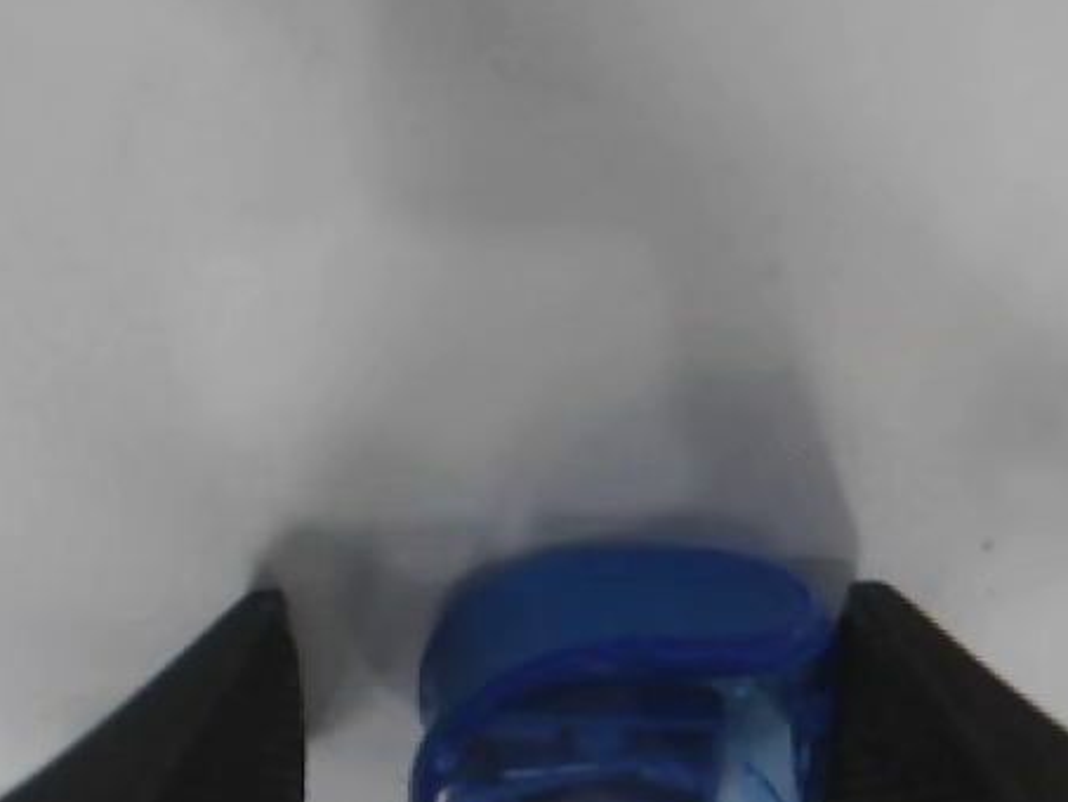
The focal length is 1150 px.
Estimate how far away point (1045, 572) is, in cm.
12.0
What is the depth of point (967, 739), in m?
0.09
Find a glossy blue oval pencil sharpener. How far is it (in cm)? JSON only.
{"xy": [625, 704], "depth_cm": 10.3}
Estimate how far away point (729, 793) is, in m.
0.10
